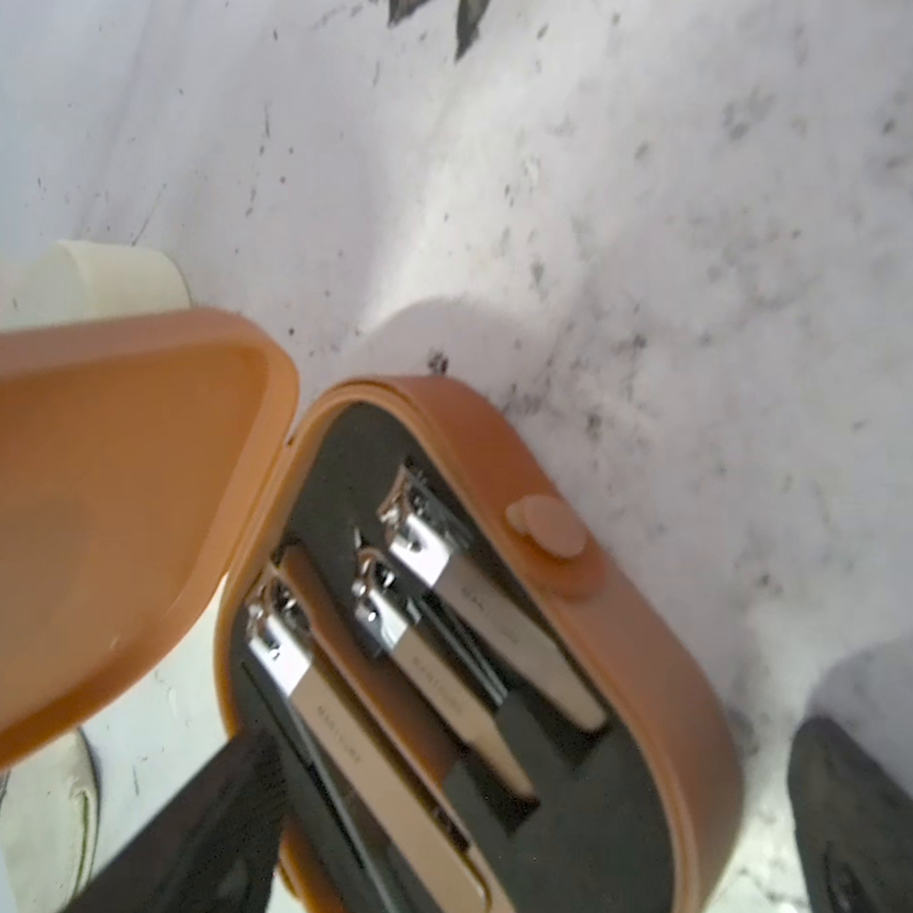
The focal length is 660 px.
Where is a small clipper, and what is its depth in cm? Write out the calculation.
Location: (425, 538)
Edge pixels: (387, 496), (598, 730)
Apparent size = sqrt((598 - 387)**2 + (730 - 496)**2) = 315 px
True size ~ 4.8 cm
Depth = focal length * true size / apparent size = 660 * 4.8 / 315 = 10.1 cm
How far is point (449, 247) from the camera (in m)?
0.136
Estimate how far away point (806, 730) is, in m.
0.092
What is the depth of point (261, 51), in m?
0.173
